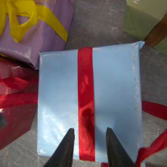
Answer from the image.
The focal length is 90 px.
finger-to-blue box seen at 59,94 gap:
2 inches
